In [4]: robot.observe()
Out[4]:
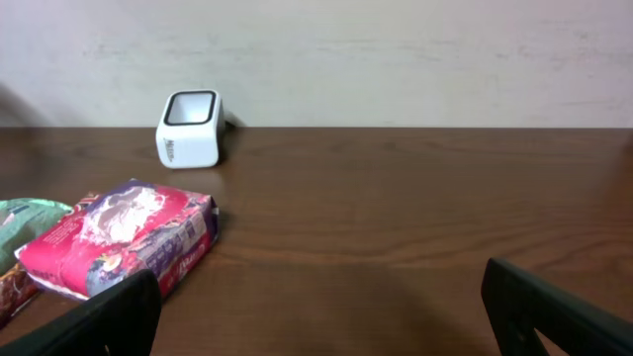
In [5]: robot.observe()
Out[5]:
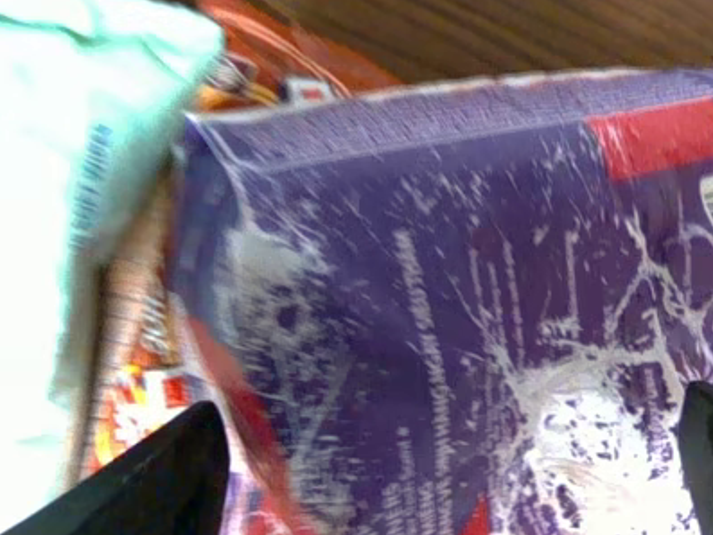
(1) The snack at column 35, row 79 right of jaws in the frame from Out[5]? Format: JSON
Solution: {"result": false}
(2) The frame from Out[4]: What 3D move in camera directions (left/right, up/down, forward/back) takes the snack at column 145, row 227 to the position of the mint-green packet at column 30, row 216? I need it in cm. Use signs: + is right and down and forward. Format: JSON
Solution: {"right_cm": -14.3, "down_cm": -0.5, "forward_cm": 4.3}
